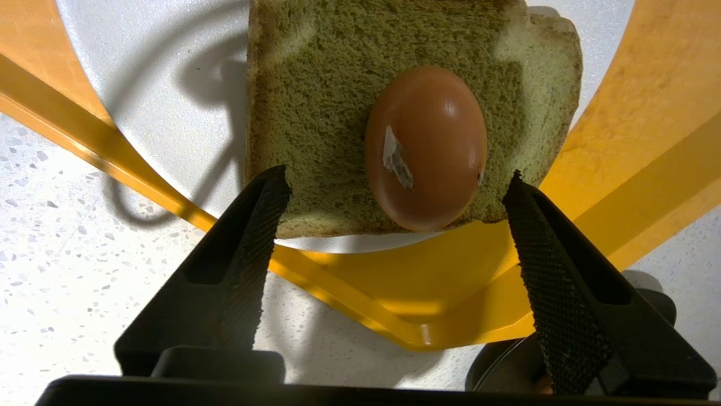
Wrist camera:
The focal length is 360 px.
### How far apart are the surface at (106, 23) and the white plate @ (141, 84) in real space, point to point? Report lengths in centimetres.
2 centimetres

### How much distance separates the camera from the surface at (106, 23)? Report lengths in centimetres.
Its depth is about 11 centimetres.

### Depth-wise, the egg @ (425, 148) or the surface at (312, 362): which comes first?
The egg @ (425, 148) is in front.

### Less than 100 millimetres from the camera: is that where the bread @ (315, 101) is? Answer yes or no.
No

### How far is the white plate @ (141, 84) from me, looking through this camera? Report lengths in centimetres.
About 12 centimetres from the camera.

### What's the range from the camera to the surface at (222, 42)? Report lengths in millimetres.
Approximately 123 millimetres.

